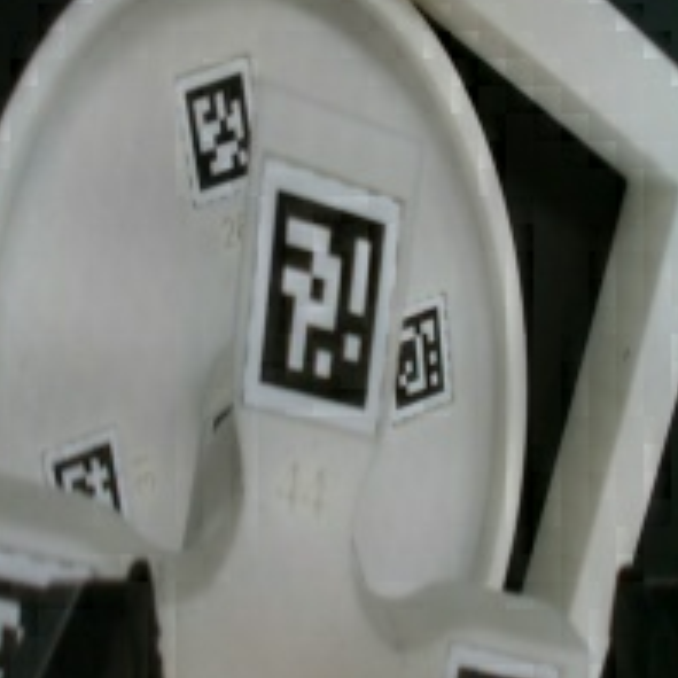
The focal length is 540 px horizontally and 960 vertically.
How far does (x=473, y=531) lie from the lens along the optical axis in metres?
0.222

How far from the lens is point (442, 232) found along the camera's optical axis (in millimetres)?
206

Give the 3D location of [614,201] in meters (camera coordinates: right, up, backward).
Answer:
(0.113, 0.032, -0.222)

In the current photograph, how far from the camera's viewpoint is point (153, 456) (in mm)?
200

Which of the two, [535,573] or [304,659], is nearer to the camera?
[304,659]

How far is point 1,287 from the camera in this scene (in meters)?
0.182

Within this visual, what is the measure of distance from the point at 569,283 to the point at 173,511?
0.539 ft

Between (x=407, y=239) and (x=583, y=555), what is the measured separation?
0.150m

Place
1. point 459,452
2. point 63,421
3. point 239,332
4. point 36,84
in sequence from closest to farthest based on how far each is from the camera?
1. point 239,332
2. point 36,84
3. point 63,421
4. point 459,452

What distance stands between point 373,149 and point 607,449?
0.155 m

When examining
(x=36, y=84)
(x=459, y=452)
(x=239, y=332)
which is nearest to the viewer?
(x=239, y=332)

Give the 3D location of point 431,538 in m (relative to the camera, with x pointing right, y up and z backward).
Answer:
(0.038, -0.046, -0.220)

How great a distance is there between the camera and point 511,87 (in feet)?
0.684

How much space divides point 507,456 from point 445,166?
67 mm

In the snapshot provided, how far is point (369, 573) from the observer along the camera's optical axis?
0.218 meters

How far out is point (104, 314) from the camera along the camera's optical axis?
19.1 cm

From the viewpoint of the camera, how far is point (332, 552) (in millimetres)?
99

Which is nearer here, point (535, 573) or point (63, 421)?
point (63, 421)

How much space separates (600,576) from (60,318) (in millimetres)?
204

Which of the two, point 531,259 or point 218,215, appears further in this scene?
point 531,259

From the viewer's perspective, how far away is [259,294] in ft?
0.300

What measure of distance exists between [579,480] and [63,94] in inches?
8.01

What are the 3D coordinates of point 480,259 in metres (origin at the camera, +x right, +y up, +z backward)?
(0.054, 0.017, -0.208)
